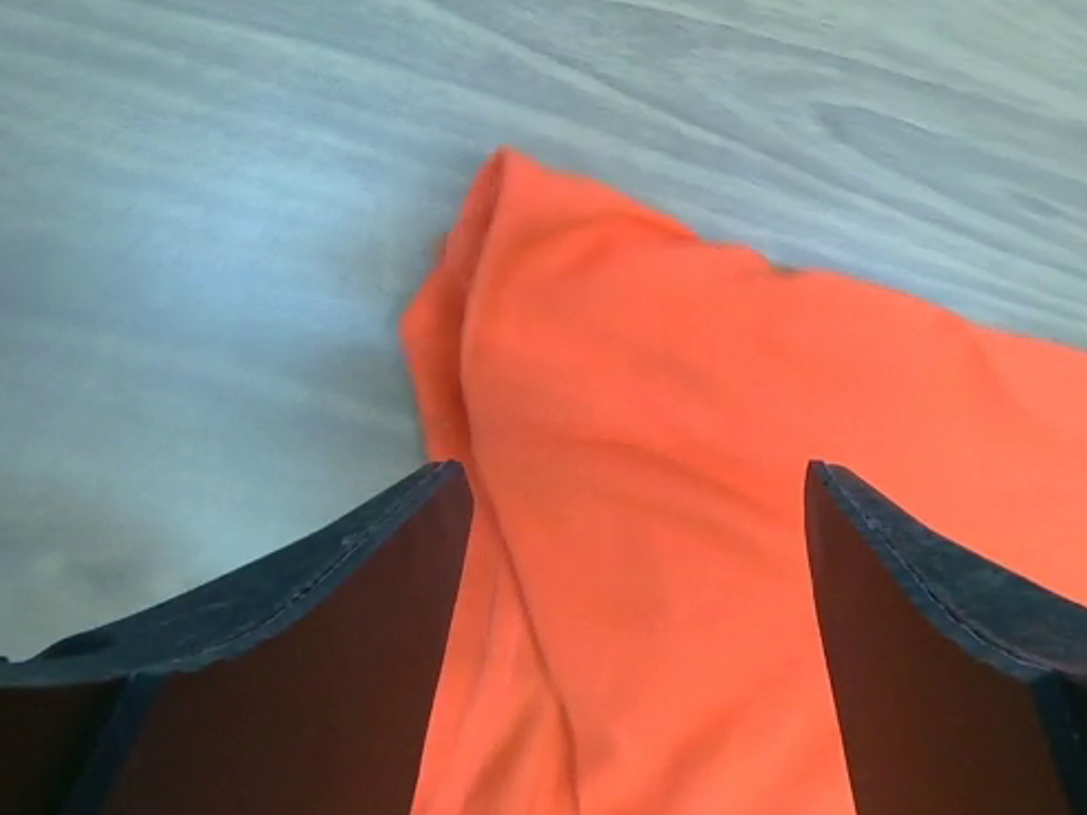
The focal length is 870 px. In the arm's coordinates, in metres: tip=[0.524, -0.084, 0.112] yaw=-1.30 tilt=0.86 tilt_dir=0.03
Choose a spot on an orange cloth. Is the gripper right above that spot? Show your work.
Orange cloth: pixel (635, 385)
Where the gripper would land: (562, 428)
Offset right in the image ~ 0.020 m
Offset up in the image ~ 0.011 m
Image right, in the arm's axes = (cos(yaw), sin(yaw)) = (cos(-1.30), sin(-1.30)) = (0.267, -0.964)
Image up, in the arm's axes = (-sin(yaw), cos(yaw)) = (0.964, 0.267)
Move = offset right * image right + offset up * image up = 0.020 * (0.267, -0.964) + 0.011 * (0.964, 0.267) = (0.016, -0.016) m
Goal = tip + move = (0.524, -0.084) + (0.016, -0.016) = (0.540, -0.100) m
Distance to move = sqrt(0.016**2 + (-0.016)**2) = 0.023 m
Lined up (within 0.02 m)? 0.023 >= 0.02, so no
